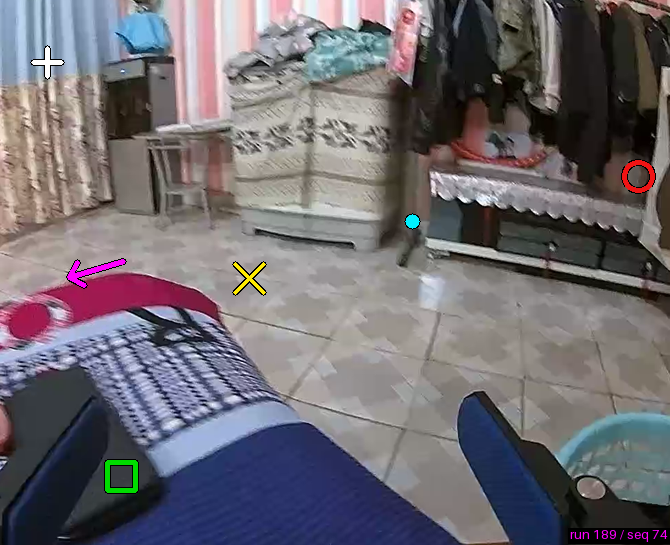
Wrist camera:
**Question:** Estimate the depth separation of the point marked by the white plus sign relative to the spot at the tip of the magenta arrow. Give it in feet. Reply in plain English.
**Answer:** Around 0.9 ft deeper.

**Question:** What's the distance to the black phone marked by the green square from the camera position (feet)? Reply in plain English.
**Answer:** About 0.7 ft.

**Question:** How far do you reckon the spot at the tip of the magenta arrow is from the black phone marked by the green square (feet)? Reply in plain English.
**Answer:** Roughly 5.8 ft.

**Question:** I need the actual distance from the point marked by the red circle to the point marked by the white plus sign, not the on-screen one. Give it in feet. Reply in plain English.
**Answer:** That's roughly 11.0 ft.

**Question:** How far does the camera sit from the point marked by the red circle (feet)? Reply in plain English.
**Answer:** It's 5.7 ft away.

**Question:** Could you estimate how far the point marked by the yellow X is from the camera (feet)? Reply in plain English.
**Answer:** 5.5 ft or so.

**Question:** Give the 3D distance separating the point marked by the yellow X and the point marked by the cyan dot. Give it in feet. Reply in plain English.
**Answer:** Roughly 3.0 ft.

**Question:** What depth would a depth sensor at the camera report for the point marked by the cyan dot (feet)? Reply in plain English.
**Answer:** Roughly 7.1 ft.

